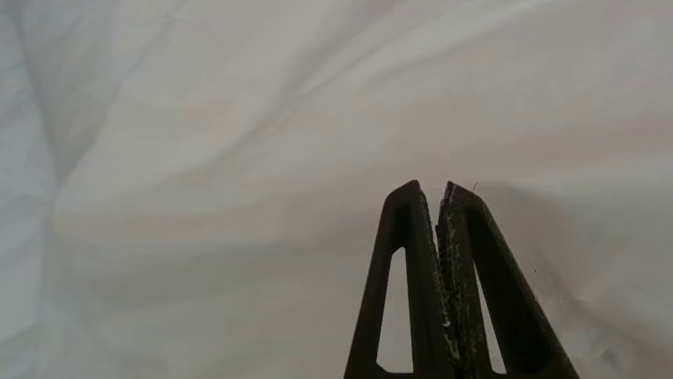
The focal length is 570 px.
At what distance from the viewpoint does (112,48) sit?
40.9cm

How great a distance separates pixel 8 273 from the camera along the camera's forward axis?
1.357 feet

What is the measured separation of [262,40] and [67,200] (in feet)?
0.436

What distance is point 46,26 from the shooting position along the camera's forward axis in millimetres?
445

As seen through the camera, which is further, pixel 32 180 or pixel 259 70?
pixel 32 180

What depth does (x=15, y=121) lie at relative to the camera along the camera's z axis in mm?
531

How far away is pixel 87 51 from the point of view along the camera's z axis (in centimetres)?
41.4

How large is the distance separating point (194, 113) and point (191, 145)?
2.3 cm

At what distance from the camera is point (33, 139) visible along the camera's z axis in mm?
511

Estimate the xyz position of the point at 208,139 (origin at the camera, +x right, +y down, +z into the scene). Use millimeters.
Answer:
(-62, -24, 290)

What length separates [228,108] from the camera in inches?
11.89

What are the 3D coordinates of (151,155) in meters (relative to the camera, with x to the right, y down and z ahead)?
(-0.089, -0.016, 0.290)

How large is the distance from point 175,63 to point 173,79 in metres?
0.013

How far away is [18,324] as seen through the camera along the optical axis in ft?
1.259

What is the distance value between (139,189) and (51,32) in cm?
22.7

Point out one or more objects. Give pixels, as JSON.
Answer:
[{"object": "duvet", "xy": [623, 81]}]

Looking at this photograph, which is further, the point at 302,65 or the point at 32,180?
the point at 32,180
